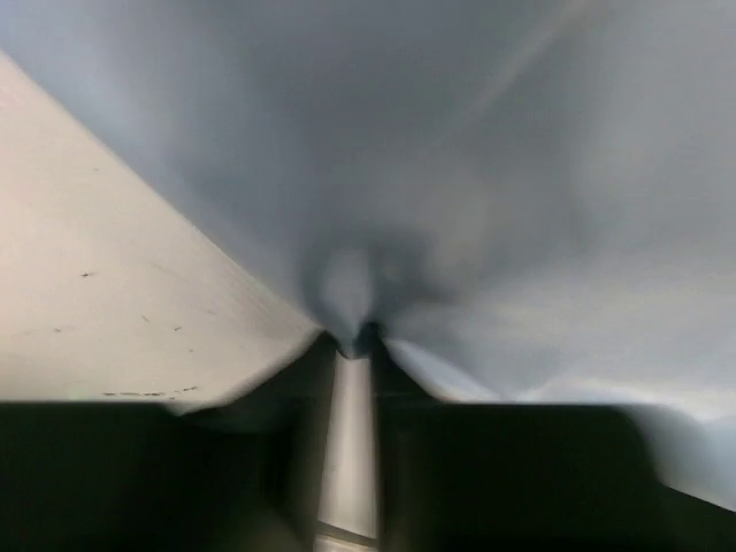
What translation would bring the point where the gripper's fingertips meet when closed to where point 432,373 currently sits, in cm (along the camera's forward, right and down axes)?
(2.3, 3.1, 1.9)

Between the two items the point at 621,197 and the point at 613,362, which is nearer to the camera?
the point at 621,197

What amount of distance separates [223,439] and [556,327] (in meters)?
0.14

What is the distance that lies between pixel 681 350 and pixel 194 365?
178mm

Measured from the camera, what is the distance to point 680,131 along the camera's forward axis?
98mm

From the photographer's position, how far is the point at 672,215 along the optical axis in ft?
0.38

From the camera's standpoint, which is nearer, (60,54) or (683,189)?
(60,54)

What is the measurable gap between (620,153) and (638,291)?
0.06 m

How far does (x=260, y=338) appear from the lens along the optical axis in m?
0.15

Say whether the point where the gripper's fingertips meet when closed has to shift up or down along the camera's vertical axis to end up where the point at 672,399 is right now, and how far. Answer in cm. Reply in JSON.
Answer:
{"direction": "down", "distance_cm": 3.5}

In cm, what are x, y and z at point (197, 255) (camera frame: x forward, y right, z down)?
(12.1, -4.6, -0.7)

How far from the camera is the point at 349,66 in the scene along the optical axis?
0.281 feet

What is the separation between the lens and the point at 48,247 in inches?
4.60

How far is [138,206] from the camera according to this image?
107mm

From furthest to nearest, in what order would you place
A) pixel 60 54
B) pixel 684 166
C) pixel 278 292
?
1. pixel 278 292
2. pixel 684 166
3. pixel 60 54

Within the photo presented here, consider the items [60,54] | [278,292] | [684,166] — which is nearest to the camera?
[60,54]

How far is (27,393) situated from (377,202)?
0.17m

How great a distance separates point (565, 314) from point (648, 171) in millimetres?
55

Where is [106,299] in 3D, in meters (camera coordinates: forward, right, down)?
(0.134, -0.078, 0.006)

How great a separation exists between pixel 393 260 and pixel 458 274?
0.065 feet

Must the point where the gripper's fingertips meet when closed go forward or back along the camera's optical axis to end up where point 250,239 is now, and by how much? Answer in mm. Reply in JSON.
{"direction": "back", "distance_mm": 32}

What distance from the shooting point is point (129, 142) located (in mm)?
94

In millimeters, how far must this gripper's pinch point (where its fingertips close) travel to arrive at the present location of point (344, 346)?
15

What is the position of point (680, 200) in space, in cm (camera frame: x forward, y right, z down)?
(11.2, 7.8, -2.0)

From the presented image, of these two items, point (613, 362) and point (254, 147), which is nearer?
point (254, 147)

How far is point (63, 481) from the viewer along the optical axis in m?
0.03

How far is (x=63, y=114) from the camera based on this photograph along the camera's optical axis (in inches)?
3.49
